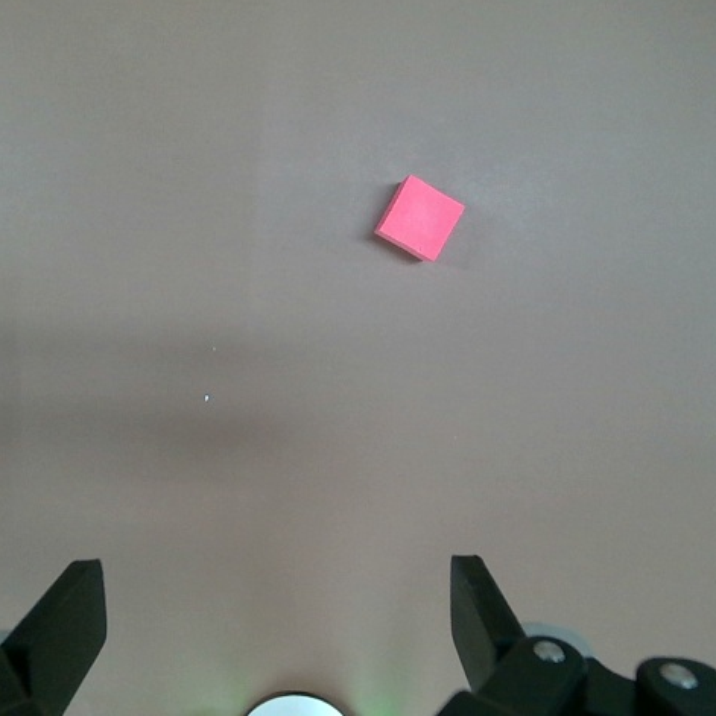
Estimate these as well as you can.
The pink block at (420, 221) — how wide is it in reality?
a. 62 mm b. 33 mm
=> a. 62 mm
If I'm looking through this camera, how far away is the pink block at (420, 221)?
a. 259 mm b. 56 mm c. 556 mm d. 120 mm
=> c. 556 mm
